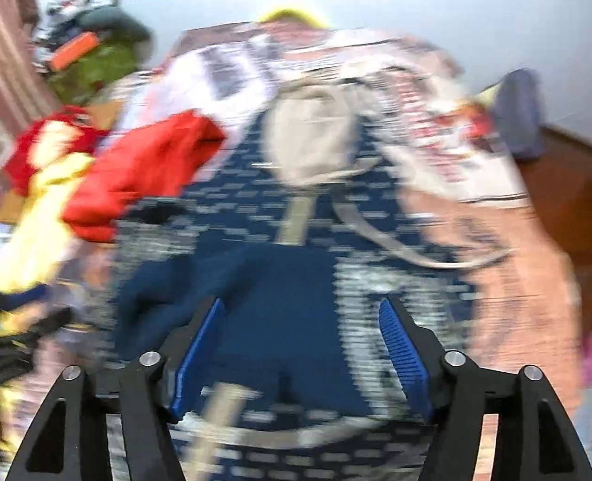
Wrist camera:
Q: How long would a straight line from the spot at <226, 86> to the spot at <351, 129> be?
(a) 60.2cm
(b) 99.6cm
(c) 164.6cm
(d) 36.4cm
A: d
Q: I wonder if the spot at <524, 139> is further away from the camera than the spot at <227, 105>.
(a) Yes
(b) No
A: a
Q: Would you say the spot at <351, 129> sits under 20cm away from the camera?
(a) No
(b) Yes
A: a
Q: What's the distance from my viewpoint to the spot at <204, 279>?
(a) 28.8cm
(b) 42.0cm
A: a
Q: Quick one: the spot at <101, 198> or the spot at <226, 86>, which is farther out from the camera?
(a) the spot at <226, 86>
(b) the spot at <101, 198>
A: a
